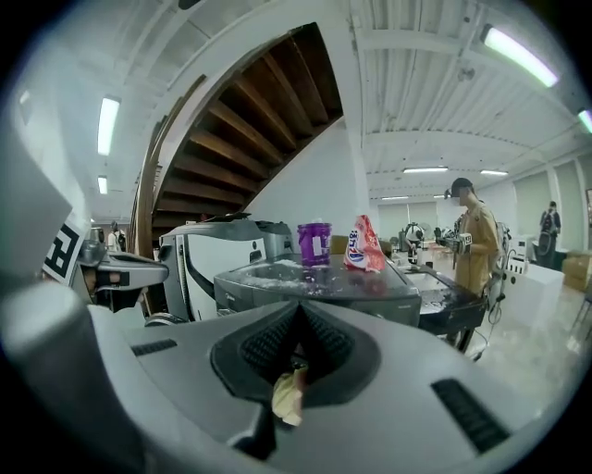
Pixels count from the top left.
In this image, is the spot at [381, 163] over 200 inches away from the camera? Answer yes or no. No.
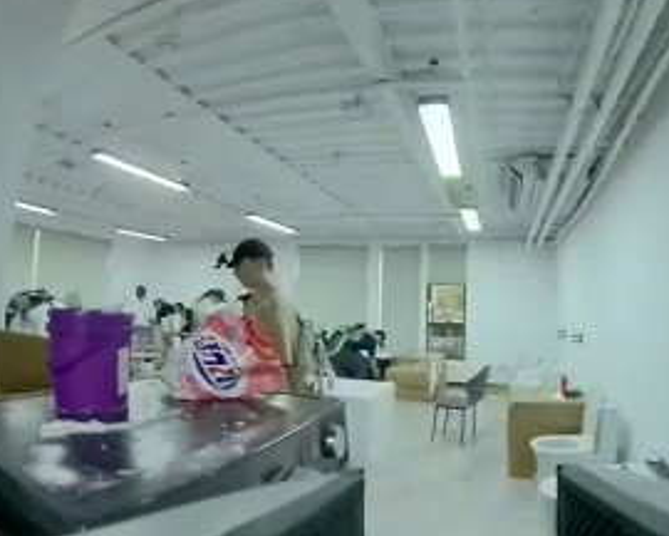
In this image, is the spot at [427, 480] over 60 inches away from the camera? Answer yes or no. Yes.
